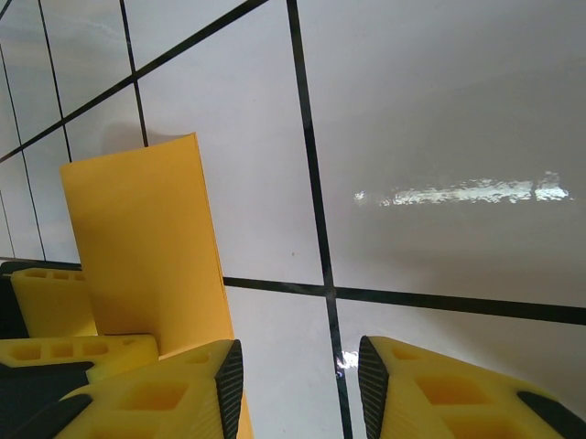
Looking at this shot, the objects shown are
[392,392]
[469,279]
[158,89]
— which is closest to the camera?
[392,392]

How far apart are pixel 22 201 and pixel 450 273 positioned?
373mm

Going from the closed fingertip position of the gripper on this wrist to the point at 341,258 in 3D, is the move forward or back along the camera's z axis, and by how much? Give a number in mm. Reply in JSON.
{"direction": "forward", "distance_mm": 23}

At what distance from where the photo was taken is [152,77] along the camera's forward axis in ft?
0.55

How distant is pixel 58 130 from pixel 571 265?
290 millimetres

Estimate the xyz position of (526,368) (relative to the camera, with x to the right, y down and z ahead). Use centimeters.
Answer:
(5.7, 3.5, 8.7)

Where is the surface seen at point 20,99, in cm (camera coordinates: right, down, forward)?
(-21.7, -9.9, 28.6)

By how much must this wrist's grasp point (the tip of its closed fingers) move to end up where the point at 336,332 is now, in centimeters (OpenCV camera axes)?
(1.3, 0.3, 3.0)

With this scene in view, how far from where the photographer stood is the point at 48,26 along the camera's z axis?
0.23 metres

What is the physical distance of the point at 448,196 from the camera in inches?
3.64

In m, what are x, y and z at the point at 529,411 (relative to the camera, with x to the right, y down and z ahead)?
(0.038, 0.030, 0.057)

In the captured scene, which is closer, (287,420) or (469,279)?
(469,279)

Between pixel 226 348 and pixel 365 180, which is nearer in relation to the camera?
pixel 226 348

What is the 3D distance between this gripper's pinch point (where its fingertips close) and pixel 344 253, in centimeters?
3.6

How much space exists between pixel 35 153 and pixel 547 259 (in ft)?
1.11

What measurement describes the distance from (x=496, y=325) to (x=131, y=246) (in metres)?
0.16

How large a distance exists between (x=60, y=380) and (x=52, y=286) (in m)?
0.08

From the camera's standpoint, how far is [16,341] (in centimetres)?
13.9

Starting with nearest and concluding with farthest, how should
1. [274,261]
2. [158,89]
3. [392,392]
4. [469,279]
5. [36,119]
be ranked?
[392,392] < [469,279] < [274,261] < [158,89] < [36,119]

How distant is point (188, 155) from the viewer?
157mm

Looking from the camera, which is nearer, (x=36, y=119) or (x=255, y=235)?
(x=255, y=235)

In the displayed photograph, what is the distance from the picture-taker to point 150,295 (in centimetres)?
17.9

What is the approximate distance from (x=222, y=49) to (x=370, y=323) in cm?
11.1

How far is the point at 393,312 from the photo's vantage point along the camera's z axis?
0.11 meters

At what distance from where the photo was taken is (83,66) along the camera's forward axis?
0.21 meters

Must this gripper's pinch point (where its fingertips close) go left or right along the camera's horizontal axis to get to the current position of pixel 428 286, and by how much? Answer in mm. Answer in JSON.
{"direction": "right", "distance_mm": 35}

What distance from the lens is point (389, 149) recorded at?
100 millimetres
